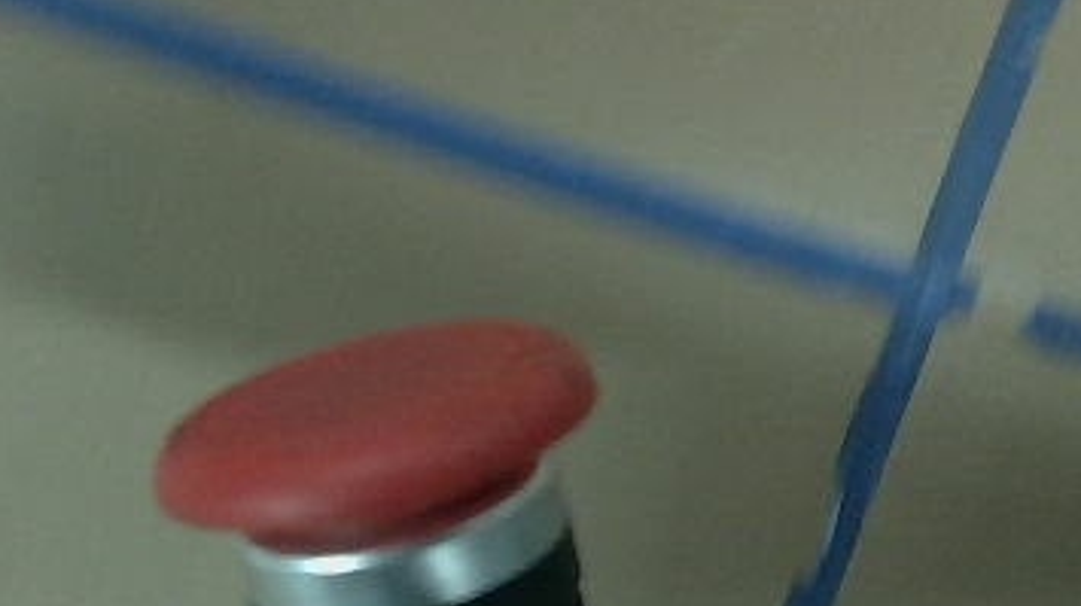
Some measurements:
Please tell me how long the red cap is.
1.8 in
